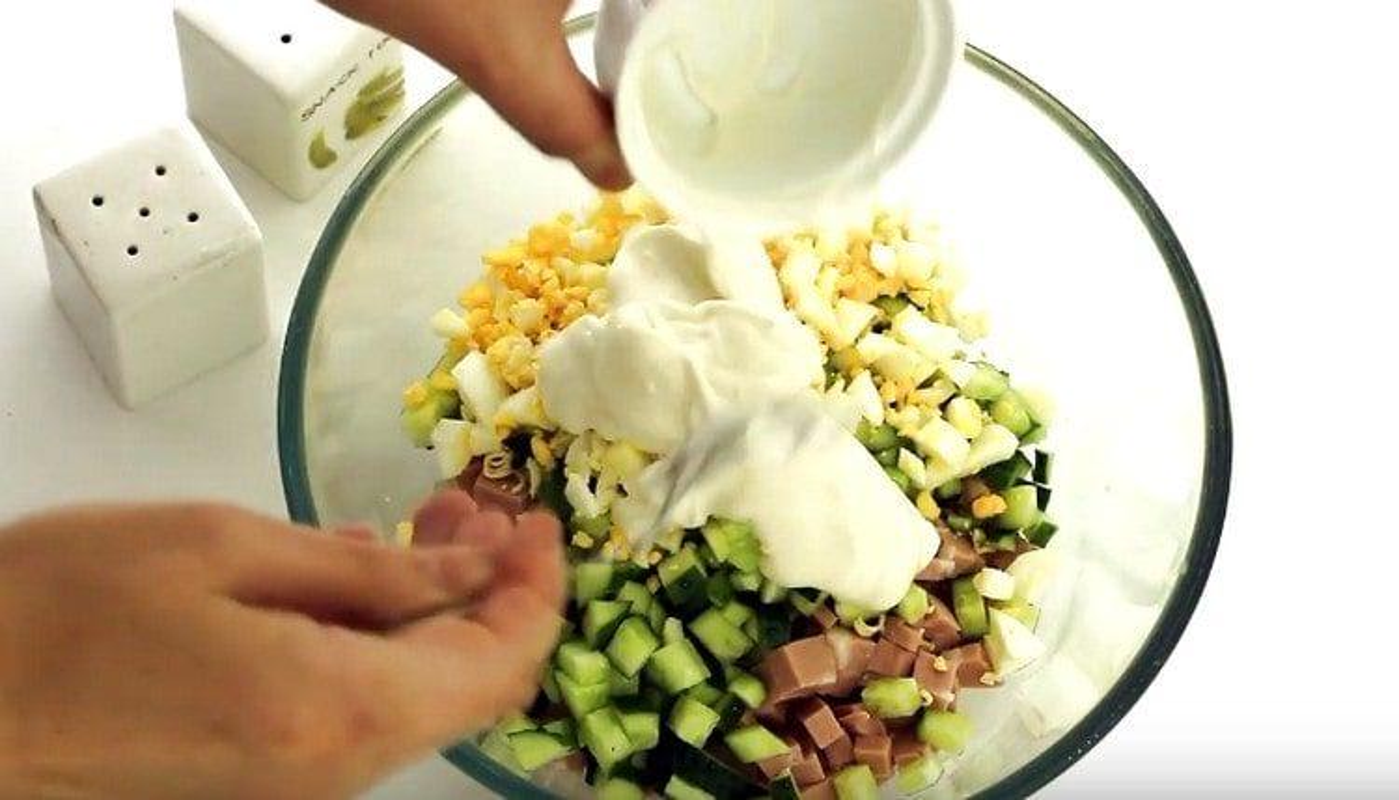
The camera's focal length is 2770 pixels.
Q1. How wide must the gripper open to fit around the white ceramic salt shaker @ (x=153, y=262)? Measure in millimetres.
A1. 52 millimetres

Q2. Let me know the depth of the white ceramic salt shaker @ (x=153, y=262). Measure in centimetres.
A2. 67 centimetres

